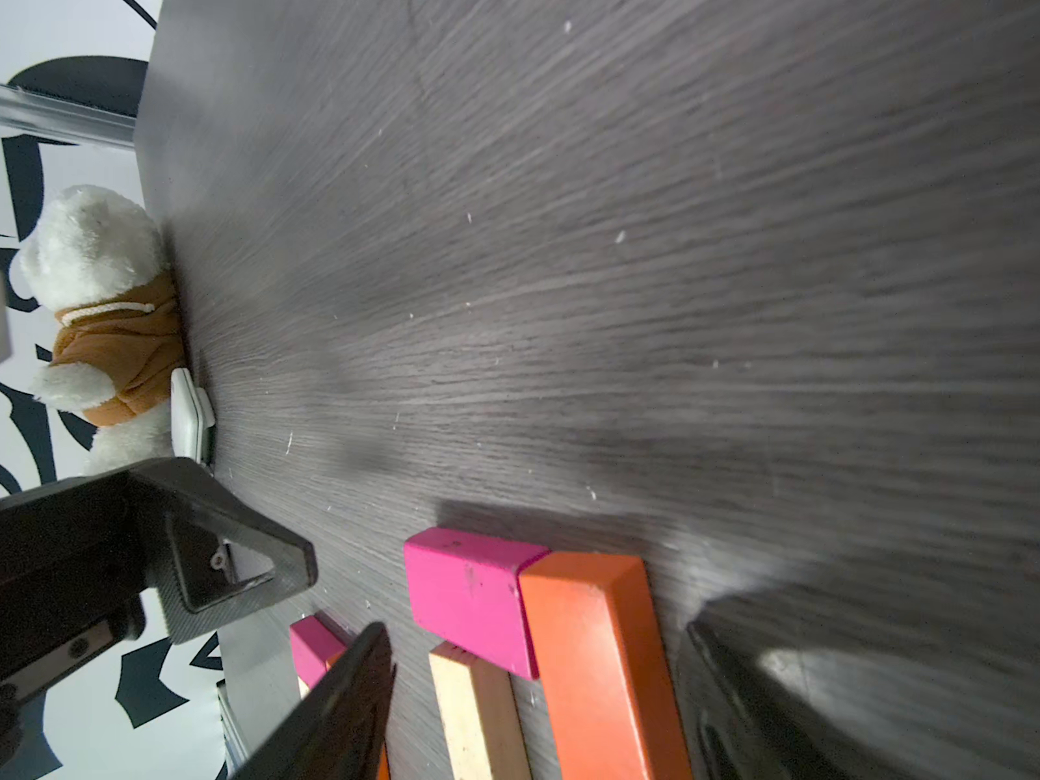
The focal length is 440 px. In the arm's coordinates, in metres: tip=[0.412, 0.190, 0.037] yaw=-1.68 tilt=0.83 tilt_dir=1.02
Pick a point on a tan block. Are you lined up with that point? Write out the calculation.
Tan block: pixel (478, 715)
Going straight down, the gripper lands at: (567, 627)
Gap right in the picture ~ -0.037 m
Gap up in the picture ~ -0.046 m
Picture right, in the arm's axes = (cos(yaw), sin(yaw)) = (cos(-1.68), sin(-1.68)) = (-0.109, -0.994)
Picture up, in the arm's axes = (-sin(yaw), cos(yaw)) = (0.994, -0.109)
Move = gap right * picture right + gap up * picture up = -0.037 * (-0.109, -0.994) + (-0.046) * (0.994, -0.109) = (-0.042, 0.042) m
Goal = tip + move = (0.412, 0.190) + (-0.042, 0.042) = (0.370, 0.232) m
Length of the move = sqrt((-0.042)**2 + 0.042**2) = 0.059 m
Lined up (within 0.02 m)? 0.059 >= 0.02, so no
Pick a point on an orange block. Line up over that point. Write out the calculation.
Orange block: pixel (608, 668)
Going straight down, the gripper lands at: (567, 627)
Gap right in the picture ~ 0.010 m
Gap up in the picture ~ -0.004 m
Picture right, in the arm's axes = (cos(yaw), sin(yaw)) = (cos(-1.68), sin(-1.68)) = (-0.109, -0.994)
Picture up, in the arm's axes = (-sin(yaw), cos(yaw)) = (0.994, -0.109)
Move = gap right * picture right + gap up * picture up = 0.010 * (-0.109, -0.994) + (-0.004) * (0.994, -0.109) = (-0.005, -0.010) m
Goal = tip + move = (0.412, 0.190) + (-0.005, -0.010) = (0.407, 0.180) m
Length of the move = sqrt((-0.005)**2 + (-0.010)**2) = 0.011 m
Already lined up (within 0.02 m)? 0.011 < 0.02, so yes
